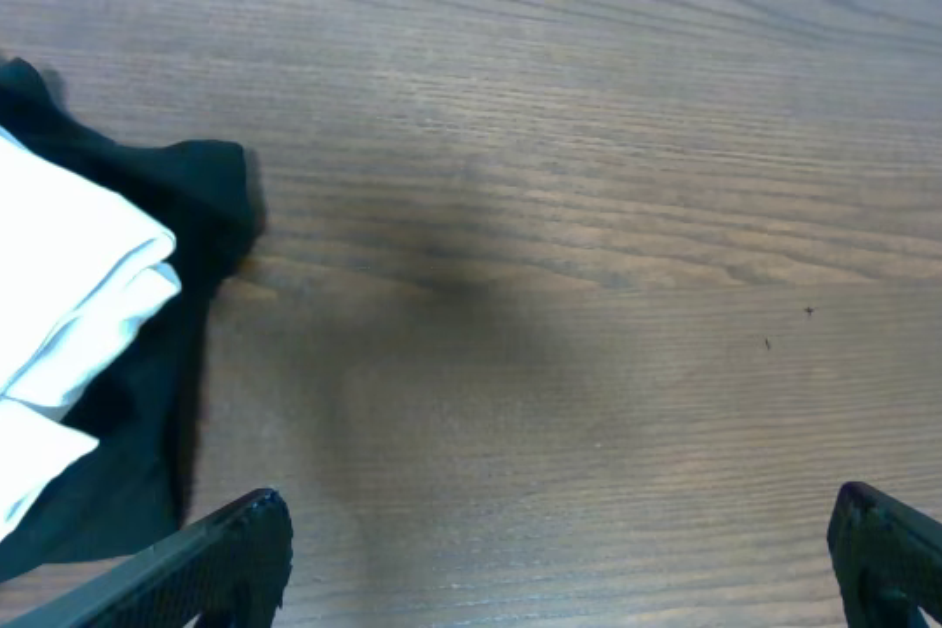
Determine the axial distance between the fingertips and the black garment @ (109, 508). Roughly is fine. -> 0.08 m
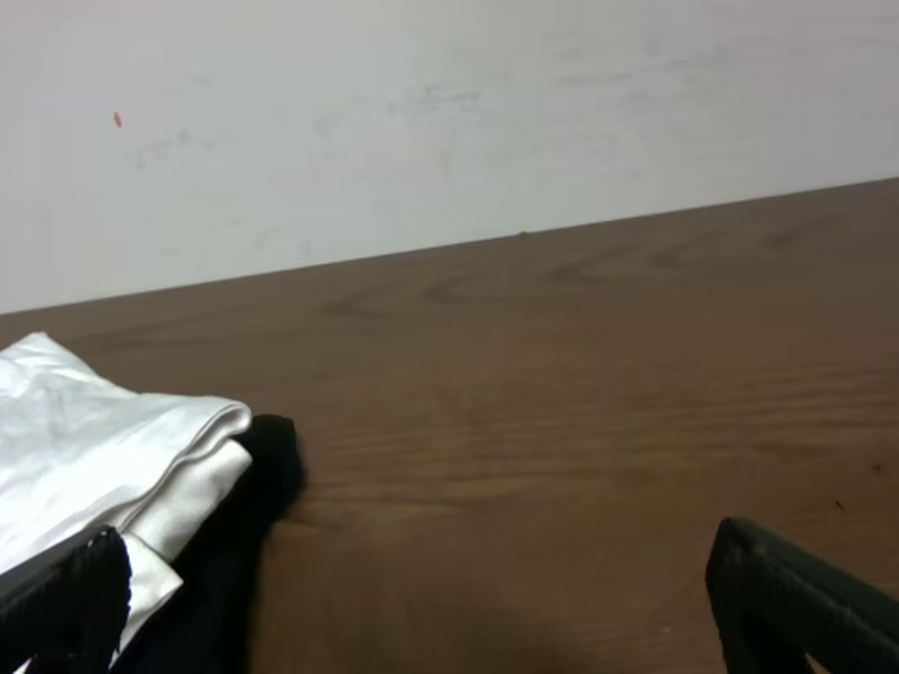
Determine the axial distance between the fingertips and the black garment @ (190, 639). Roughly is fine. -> 0.09 m
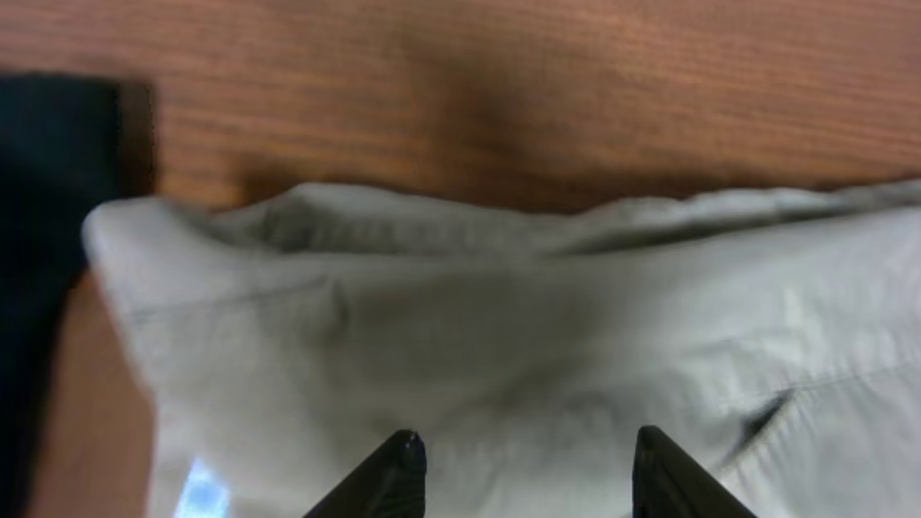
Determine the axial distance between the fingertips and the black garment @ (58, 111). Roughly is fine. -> 0.09 m
